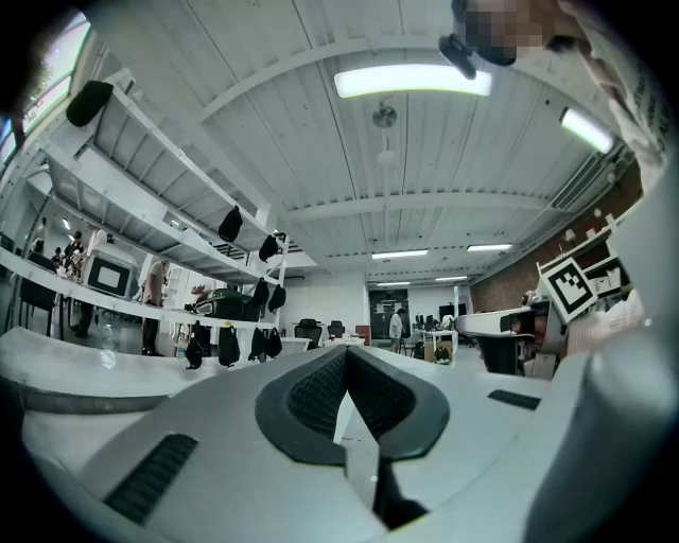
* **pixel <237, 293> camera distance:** 1.21m
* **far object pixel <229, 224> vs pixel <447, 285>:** pixel <447, 285>
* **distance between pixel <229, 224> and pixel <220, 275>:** 0.74m
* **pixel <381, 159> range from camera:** 1.45m
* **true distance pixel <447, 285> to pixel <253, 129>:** 6.90m
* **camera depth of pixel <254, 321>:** 1.42m
